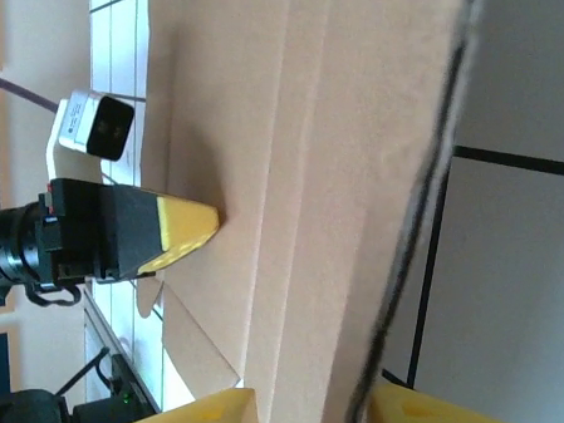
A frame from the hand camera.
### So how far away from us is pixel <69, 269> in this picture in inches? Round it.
12 inches

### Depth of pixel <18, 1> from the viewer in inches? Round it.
26 inches

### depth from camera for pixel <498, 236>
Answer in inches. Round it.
6 inches

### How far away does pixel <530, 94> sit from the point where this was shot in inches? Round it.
6 inches

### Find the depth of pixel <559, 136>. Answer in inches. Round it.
6 inches

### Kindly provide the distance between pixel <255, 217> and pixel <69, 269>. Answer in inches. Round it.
5 inches

